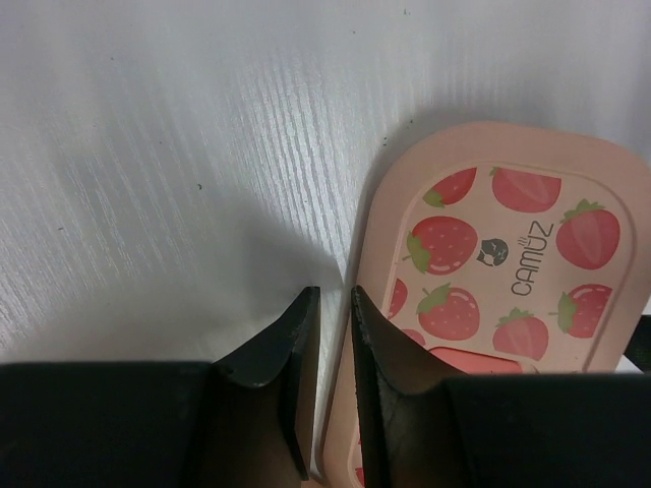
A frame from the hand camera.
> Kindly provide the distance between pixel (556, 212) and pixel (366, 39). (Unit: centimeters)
8.4 cm
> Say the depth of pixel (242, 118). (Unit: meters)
0.116 m
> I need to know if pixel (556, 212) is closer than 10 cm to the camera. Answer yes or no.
no
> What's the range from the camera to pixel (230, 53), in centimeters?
10.8 cm
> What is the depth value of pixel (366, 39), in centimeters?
12.1 cm
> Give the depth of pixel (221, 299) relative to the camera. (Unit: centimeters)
13.5 cm
